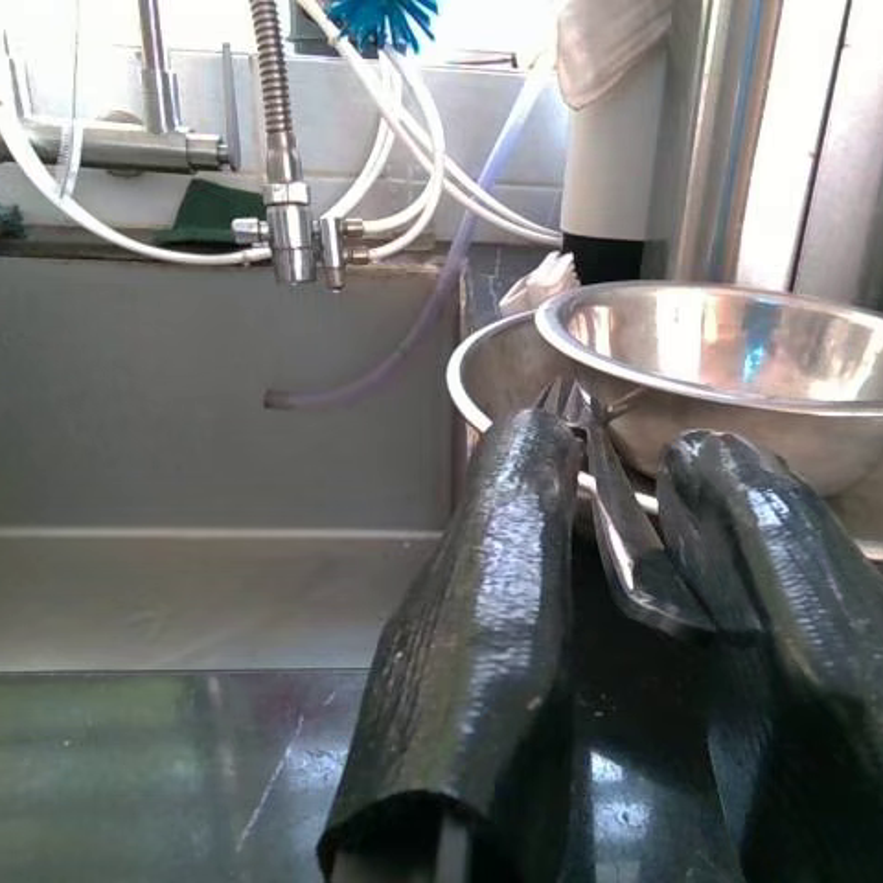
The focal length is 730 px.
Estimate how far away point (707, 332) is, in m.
0.259
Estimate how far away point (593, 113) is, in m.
0.416
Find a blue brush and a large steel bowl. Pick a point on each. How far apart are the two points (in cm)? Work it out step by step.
Blue brush: at (374, 28), depth ≈ 38.3 cm
Large steel bowl: at (821, 381), depth ≈ 23.5 cm
Offset in the image plane ≈ 26.4 cm
Depth offset = 38.3 - 23.5 = 14.8 cm
Distance = √(offset in the image plane² + depth offset²) = √(26.4² + 14.8²) = 30.3 cm
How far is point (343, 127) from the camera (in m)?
0.531
